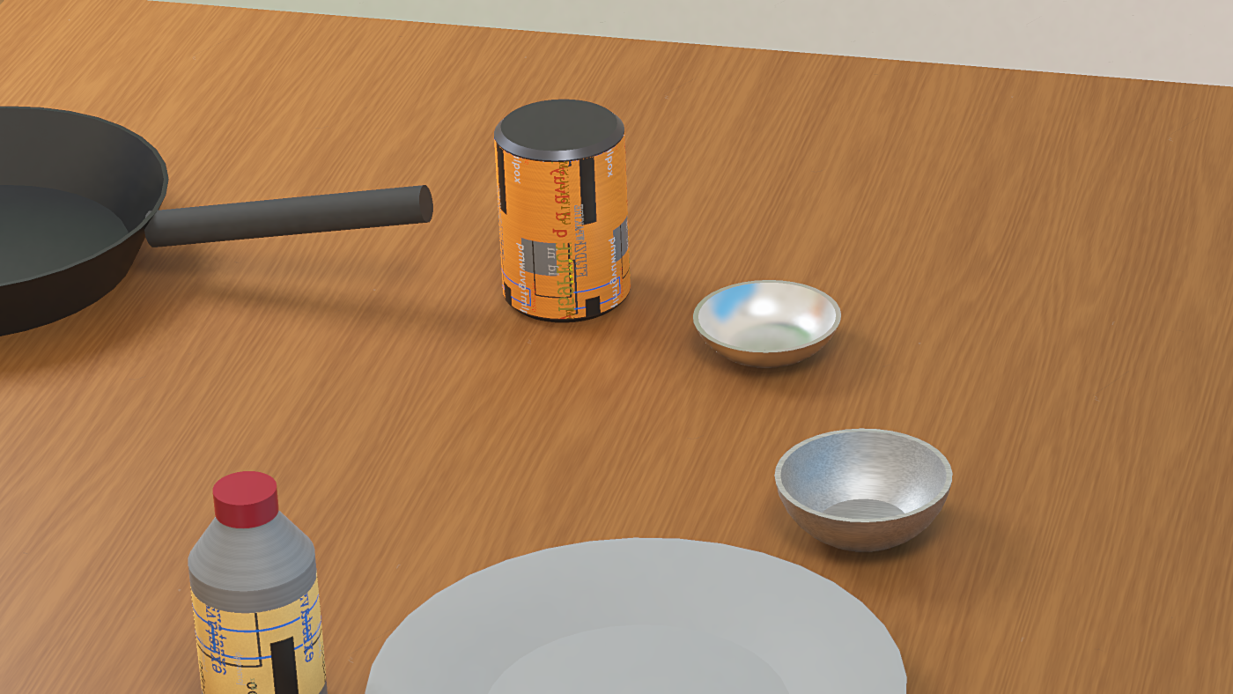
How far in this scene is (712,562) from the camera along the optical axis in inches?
71.91

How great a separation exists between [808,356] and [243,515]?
434 millimetres

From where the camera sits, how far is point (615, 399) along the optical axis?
6.572ft

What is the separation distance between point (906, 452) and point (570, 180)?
26.8 centimetres

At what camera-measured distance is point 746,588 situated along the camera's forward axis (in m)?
1.811

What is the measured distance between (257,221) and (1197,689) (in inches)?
25.29

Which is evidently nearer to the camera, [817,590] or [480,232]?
[817,590]

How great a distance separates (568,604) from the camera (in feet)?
5.943

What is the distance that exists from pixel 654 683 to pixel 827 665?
84 mm

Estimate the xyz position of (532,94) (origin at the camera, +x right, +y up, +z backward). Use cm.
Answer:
(-5.4, 16.3, -234.2)

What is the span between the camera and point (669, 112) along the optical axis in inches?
91.05

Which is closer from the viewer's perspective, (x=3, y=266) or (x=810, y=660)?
(x=810, y=660)

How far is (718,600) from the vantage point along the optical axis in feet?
5.935

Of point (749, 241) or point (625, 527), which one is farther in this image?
point (749, 241)

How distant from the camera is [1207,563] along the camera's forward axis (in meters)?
1.842

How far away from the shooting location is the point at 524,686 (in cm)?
176.1

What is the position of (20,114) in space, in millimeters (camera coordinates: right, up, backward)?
(-368, 143, -2246)
